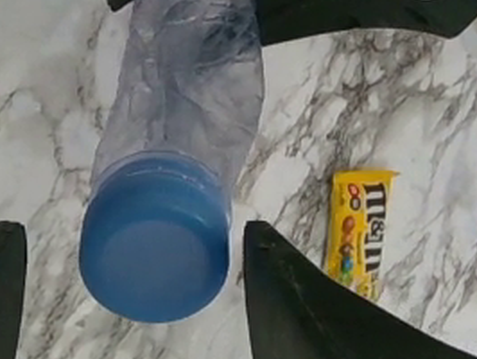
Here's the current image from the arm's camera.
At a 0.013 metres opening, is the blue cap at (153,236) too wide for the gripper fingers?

yep

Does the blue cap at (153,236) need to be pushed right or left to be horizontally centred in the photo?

right

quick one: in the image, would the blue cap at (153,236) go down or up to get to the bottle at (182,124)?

up

